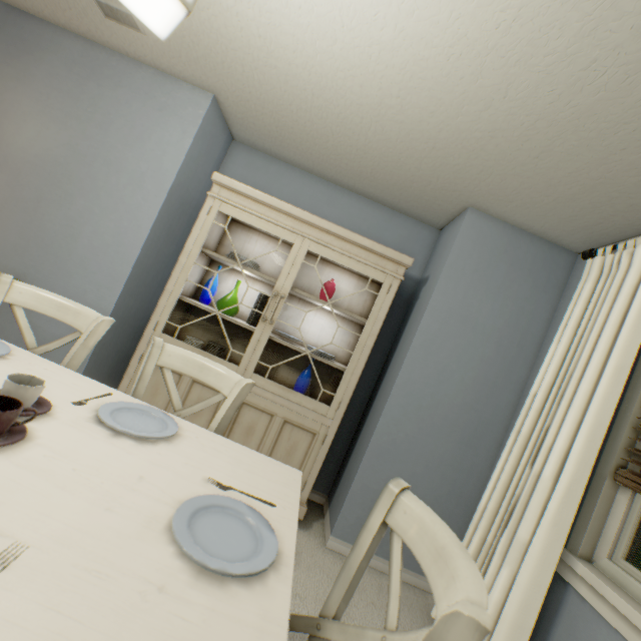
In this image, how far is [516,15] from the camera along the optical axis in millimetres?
1074

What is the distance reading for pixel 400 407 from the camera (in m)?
2.17

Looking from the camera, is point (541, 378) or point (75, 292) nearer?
point (541, 378)

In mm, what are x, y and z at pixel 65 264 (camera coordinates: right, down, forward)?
(-1726, -376, 2170)

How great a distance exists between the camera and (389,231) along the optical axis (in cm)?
275

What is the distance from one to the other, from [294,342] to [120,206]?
5.09 ft

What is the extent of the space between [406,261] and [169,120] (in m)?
1.91

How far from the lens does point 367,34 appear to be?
4.45 ft

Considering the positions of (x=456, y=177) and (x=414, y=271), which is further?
(x=414, y=271)

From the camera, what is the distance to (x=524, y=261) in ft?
7.30

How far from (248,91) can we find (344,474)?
8.96ft

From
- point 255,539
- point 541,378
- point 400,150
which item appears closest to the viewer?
point 255,539

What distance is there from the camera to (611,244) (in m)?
1.98

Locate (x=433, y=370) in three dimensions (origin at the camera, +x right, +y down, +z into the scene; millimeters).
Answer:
(767, 337, 2182)

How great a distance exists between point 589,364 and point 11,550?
80.4 inches

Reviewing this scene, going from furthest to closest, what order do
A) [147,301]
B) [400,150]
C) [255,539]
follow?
[147,301], [400,150], [255,539]

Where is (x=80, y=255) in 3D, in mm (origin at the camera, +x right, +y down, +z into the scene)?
(-1627, -438, 2174)

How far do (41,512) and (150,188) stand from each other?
216 cm

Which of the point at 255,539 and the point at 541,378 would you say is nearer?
the point at 255,539

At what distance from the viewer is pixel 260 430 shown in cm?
218

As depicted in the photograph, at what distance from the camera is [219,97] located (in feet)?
7.36

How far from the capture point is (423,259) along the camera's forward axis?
2.74 m

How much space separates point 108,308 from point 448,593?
7.75ft
